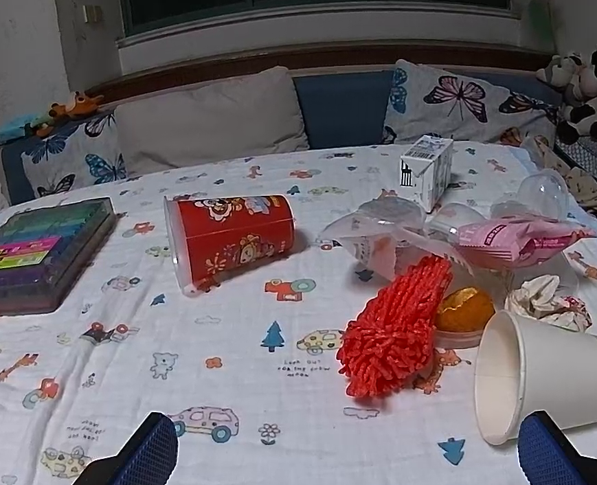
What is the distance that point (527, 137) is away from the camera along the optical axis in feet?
3.951

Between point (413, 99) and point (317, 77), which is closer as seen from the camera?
point (413, 99)

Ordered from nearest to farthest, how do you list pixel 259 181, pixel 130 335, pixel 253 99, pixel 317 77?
pixel 130 335 < pixel 259 181 < pixel 253 99 < pixel 317 77

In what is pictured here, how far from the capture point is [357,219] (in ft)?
0.903

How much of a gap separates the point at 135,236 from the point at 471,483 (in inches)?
18.27

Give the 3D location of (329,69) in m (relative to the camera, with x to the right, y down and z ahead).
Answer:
(0.106, -0.679, 1.559)

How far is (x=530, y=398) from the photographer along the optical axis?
177 mm

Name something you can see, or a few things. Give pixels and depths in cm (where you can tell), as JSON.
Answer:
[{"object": "red printed cup", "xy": [235, 242], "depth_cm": 37.5}, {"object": "white paper cup", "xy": [558, 382], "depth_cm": 17.9}, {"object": "red foam net", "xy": [397, 327]}, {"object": "milk carton", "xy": [426, 172], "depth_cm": 44.8}]

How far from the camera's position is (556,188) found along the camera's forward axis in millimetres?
380

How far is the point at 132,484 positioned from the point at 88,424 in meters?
0.223

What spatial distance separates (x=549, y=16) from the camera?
1.493 meters

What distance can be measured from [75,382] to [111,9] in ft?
7.094

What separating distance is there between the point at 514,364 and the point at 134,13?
2408 mm

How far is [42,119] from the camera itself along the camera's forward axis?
4.601ft

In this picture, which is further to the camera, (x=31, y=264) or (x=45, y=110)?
(x=45, y=110)

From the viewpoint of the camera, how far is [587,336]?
0.198 m

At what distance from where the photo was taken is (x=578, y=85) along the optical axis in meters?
1.186

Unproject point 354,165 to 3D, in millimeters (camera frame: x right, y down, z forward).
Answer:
(82, -118, 633)
